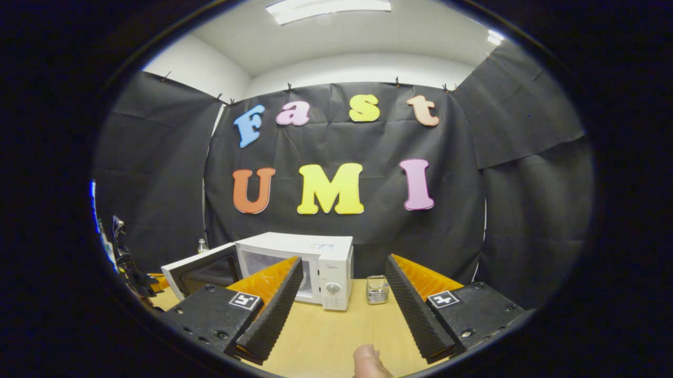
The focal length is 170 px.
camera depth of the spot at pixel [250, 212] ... 35 inches
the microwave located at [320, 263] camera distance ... 17 inches
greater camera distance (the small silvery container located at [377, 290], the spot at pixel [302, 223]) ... The spot at pixel [302, 223]
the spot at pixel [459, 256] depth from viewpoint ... 27 inches
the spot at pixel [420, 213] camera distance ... 30 inches
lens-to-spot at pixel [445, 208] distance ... 29 inches
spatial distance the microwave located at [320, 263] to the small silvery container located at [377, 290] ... 11 inches
